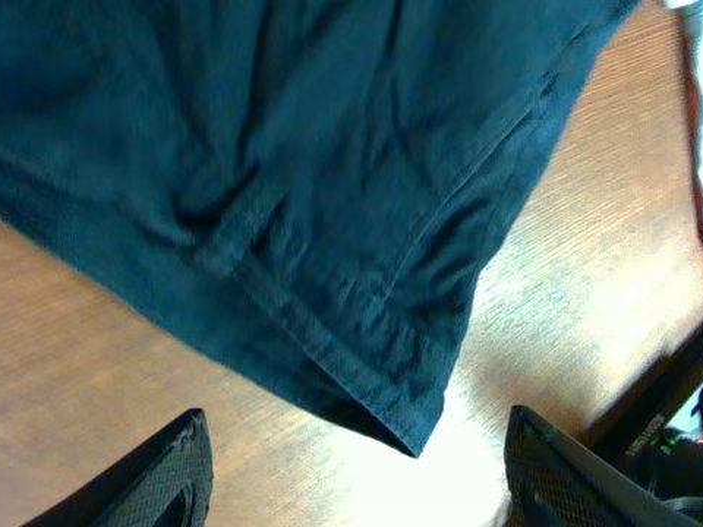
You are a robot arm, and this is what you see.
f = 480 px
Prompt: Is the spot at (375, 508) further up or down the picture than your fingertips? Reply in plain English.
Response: In the picture, the spot at (375, 508) appears further down.

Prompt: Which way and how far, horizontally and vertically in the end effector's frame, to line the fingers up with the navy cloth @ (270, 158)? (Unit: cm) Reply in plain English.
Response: To line the gripper up with the navy cloth @ (270, 158) in its own frame, it should move 3 centimetres left and 3 centimetres up.

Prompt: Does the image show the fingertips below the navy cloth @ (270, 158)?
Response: Yes.

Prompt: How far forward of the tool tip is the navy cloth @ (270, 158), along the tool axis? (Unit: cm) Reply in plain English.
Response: Counting only the direction the gripper points, the navy cloth @ (270, 158) is ahead of the jaw tips by 9 centimetres.

